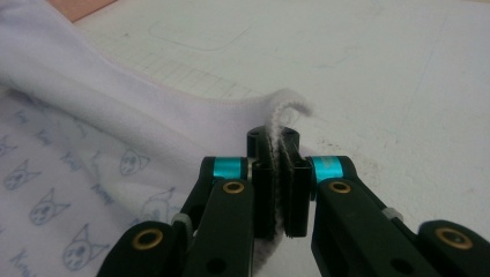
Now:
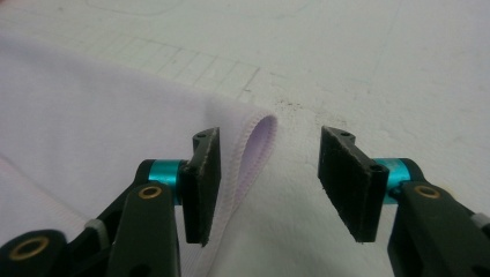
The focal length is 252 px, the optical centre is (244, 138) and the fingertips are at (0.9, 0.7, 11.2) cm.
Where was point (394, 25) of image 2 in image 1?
[421, 86]
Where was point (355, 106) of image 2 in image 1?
[385, 153]
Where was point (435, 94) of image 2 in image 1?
[453, 150]
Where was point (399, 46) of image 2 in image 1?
[424, 105]
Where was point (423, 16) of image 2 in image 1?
[446, 80]
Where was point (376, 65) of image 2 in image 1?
[404, 119]
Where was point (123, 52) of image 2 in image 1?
[184, 81]
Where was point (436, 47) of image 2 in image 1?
[456, 110]
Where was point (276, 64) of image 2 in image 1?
[318, 108]
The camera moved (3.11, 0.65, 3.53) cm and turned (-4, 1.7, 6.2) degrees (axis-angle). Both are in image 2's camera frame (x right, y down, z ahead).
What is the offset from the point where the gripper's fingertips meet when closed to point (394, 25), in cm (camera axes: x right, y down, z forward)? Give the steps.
In image 1: (421, 86)
Lens distortion: small
Corrected for the turn = (421, 86) rotated by (4, -1.7, -6.2) degrees = (406, 50)
Disparity in y = 50 - 25 = 25 px
Pixels from centre = 50 - 138 = -88 px
Depth = (focal length × move down - pixels from centre × move ahead) / disparity = (252 × 0.65 - (-88) × 3.53) / 25 = (163.8 - (-310.64)) / 25 = 474.44 / 25 = 19.0 cm
Right of the camera = (x - centre x) × depth / focal length = (394 - 244) × 19.0 / 252 = 11.3 cm
Down from the camera = (y - centre y) × depth / focal length = (25 - 138) × 19.0 / 252 = -8.5 cm
Offset = (right, down, depth) - fingertips = (11.3, -8.5, 19.0) - (0.9, 0.7, 11.2) = (10.4, -9.2, 7.8) cm
Between the fingers? no
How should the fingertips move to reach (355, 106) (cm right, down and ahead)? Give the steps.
In image 1: (385, 153)
Lens distortion: small
Corrected for the turn = (385, 153) rotated by (4, -1.7, -6.2) degrees = (375, 121)
Disparity in x = 375 - 355 = 20 px
Pixels from centre = 375 - 244 = 131 px
Depth = (focal length × move right - pixels from centre × move ahead) / disparity = (252 × 3.11 - 131 × 3.53) / 20 = (783.72 - 462.43) / 20 = 321.29 / 20 = 16.1 cm
Right of the camera = (x - centre x) × depth / focal length = (355 - 244) × 16.1 / 252 = 7.1 cm
Down from the camera = (y - centre y) × depth / focal length = (106 - 138) × 16.1 / 252 = -2.0 cm
Offset = (right, down, depth) - fingertips = (7.1, -2.0, 16.1) - (0.9, 0.7, 11.2) = (6.2, -2.7, 4.9) cm
Between the fingers? no
